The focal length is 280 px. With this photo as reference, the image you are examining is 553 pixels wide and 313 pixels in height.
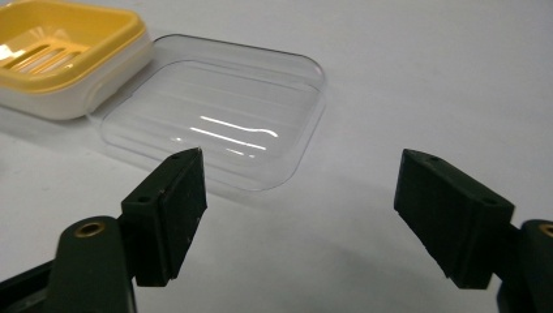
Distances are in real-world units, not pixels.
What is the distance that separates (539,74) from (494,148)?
92 mm

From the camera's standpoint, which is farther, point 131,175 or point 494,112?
point 494,112

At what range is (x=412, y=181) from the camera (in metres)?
0.088

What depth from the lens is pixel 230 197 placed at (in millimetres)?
142

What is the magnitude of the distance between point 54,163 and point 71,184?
2.2 centimetres

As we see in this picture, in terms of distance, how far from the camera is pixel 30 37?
23.4 cm

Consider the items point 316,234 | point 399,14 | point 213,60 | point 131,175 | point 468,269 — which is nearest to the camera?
point 468,269

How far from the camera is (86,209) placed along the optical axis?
14.0 centimetres

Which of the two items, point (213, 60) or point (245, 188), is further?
point (213, 60)

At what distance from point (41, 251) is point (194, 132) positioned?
93 mm

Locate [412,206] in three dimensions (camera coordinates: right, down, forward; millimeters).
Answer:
(43, 16, 88)

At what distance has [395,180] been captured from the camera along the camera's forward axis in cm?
14.5

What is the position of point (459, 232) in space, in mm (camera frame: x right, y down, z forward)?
(46, 19, 70)

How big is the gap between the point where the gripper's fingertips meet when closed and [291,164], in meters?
0.042

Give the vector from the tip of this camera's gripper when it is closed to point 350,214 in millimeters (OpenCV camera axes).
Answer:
(26, 21, 22)

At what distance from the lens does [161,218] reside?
0.218ft

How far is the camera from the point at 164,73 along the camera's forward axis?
21.4 centimetres

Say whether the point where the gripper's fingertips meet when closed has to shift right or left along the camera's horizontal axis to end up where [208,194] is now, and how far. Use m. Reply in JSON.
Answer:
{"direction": "left", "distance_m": 0.043}

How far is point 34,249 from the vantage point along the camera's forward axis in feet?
0.418

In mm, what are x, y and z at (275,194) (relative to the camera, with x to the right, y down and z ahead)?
(0, 19, 142)

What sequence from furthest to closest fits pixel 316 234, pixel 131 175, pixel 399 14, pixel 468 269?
pixel 399 14
pixel 131 175
pixel 316 234
pixel 468 269

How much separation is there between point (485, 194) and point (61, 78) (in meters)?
0.200

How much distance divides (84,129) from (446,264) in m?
0.201

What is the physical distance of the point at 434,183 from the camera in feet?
0.257

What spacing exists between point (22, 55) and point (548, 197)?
1.178ft

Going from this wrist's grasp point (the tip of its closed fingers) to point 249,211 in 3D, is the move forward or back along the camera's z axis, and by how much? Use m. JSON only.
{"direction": "forward", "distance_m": 0.024}

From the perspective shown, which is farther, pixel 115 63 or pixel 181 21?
pixel 181 21
